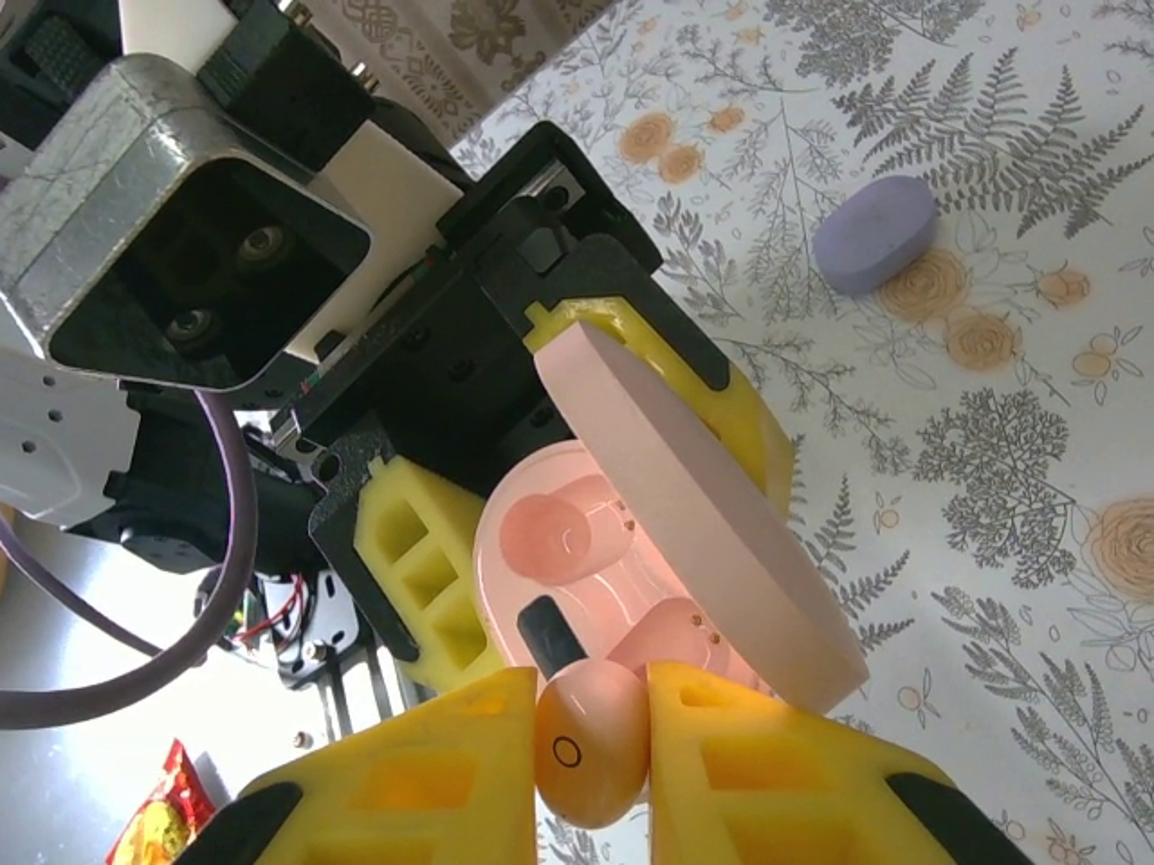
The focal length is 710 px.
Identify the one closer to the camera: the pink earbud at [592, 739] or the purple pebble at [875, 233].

the pink earbud

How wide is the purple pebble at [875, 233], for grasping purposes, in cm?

6.0 cm

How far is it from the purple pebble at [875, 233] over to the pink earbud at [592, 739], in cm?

31.0 cm

